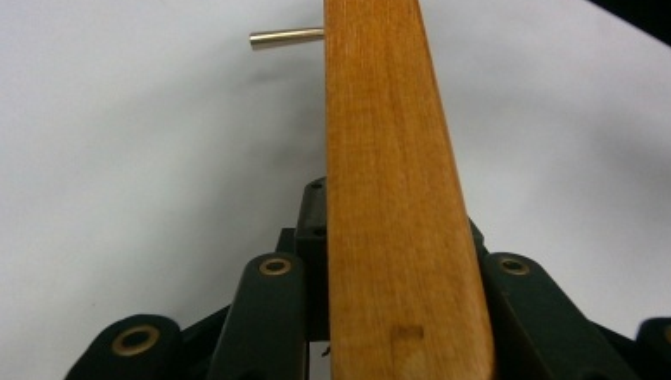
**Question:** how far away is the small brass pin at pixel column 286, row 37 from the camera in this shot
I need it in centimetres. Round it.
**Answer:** 22 cm

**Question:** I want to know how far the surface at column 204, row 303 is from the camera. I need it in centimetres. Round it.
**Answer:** 16 cm

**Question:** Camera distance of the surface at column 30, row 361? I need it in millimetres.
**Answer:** 138 mm

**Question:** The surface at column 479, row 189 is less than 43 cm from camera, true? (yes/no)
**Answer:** Yes

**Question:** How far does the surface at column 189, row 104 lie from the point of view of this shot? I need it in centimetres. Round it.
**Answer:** 21 cm

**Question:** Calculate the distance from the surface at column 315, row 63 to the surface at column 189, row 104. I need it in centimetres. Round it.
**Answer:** 8 cm

